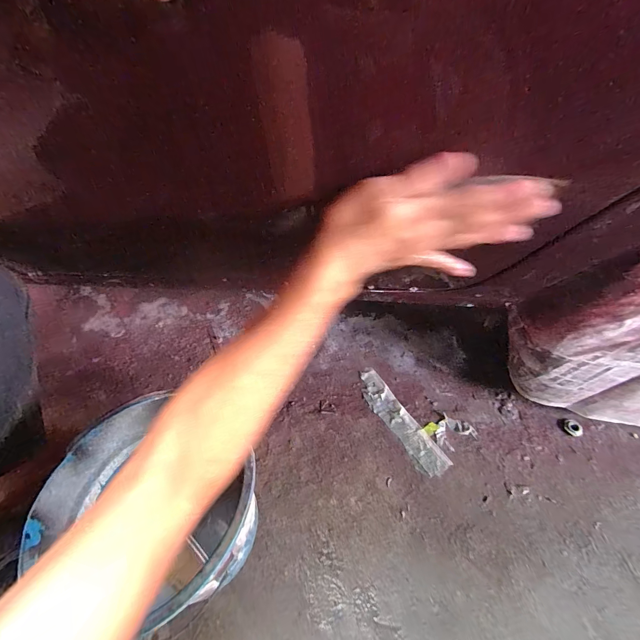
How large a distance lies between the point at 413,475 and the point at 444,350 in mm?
296

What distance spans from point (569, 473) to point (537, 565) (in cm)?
17.1

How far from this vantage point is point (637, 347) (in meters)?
0.438

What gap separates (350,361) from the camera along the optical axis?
77.3cm

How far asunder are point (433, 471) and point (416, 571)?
16.0cm

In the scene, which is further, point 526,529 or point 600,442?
point 600,442

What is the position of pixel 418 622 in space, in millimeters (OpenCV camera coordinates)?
(142, 438, 469)

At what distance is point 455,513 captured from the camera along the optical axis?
0.556m

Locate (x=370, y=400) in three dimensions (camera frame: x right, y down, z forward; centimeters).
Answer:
(11.1, 17.6, 70.8)

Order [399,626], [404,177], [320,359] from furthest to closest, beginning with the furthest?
1. [320,359]
2. [399,626]
3. [404,177]

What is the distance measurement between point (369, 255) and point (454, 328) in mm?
559

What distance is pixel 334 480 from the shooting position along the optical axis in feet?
1.992

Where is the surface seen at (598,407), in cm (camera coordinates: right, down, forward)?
(49.3, 15.6, 57.2)

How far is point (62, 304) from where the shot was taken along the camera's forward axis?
91.5 centimetres

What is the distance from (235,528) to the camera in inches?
14.24

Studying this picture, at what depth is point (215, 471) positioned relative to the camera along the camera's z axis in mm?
251

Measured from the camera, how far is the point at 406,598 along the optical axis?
487mm

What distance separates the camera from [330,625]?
47.4cm

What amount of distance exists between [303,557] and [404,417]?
31.3cm

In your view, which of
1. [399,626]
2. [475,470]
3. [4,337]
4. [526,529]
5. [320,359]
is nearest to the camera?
[4,337]

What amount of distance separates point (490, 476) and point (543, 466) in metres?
0.099

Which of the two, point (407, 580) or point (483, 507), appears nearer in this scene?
point (407, 580)

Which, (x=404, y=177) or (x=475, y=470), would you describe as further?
(x=475, y=470)
